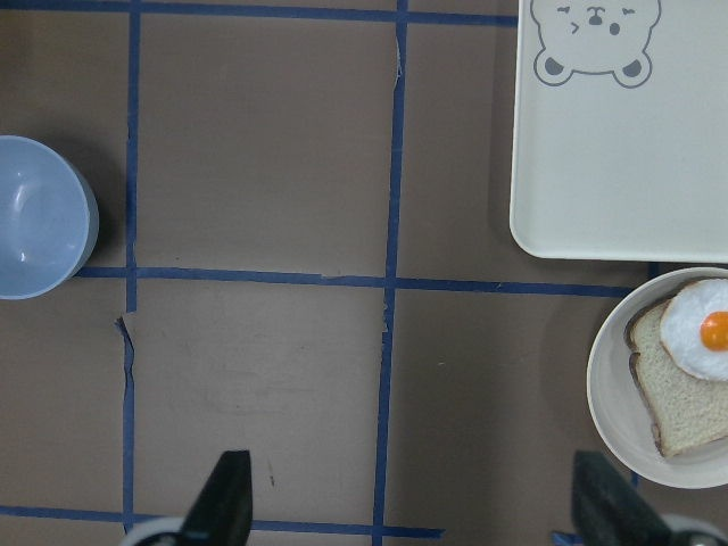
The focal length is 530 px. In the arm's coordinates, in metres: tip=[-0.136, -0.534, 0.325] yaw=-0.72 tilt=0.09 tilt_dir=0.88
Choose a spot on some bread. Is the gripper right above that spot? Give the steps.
Bread: at (686, 404)
Going straight down, the gripper lands at: (384, 327)
Offset right in the picture: about 0.270 m
Offset up in the picture: about -0.072 m
Picture right, in the arm's axes = (cos(yaw), sin(yaw)) = (cos(-0.72), sin(-0.72)) = (0.752, -0.659)
Picture up, in the arm's axes = (-sin(yaw), cos(yaw)) = (0.659, 0.752)
Move = offset right * picture right + offset up * picture up = 0.270 * (0.752, -0.659) + (-0.072) * (0.659, 0.752) = (0.156, -0.232) m
Target = tip + move = (-0.136, -0.534) + (0.156, -0.232) = (0.020, -0.766) m
Length of the move = sqrt(0.156^2 + (-0.232)^2) = 0.280 m
Lined up (within 0.02 m)? 0.280 >= 0.02, so no
